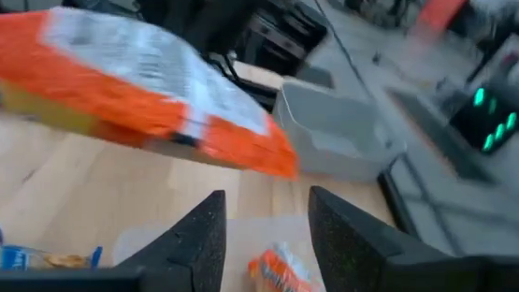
the packet at column 124, row 90 offset left or right of the jaws: left by 0.05 metres
required vertical TCP shift to the packet at column 124, row 90, wrist frame: up by 0.04 metres
